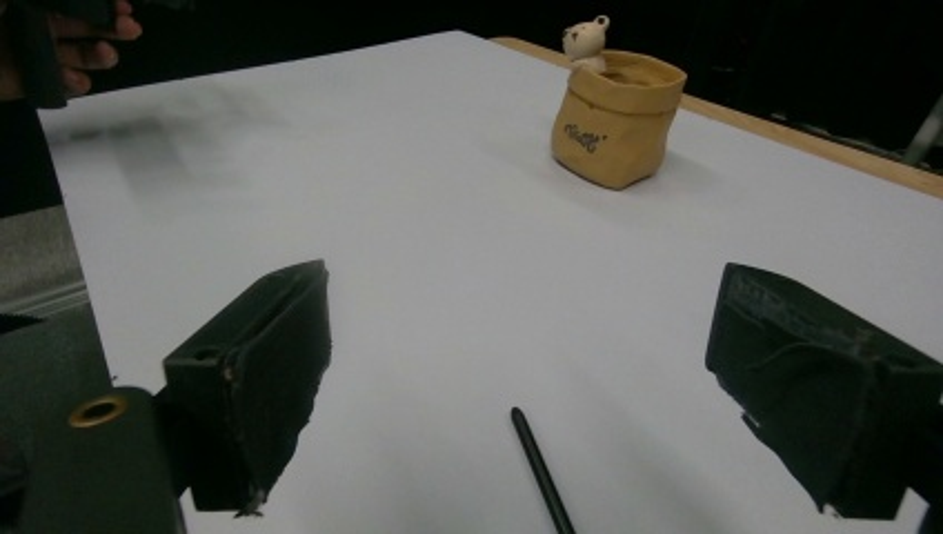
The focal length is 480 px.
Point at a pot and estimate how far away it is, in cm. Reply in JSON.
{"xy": [614, 121], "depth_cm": 32.2}
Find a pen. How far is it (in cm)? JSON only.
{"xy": [541, 472], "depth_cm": 18.1}
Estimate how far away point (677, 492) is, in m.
0.179
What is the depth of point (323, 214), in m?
0.322
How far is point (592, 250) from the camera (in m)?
0.295
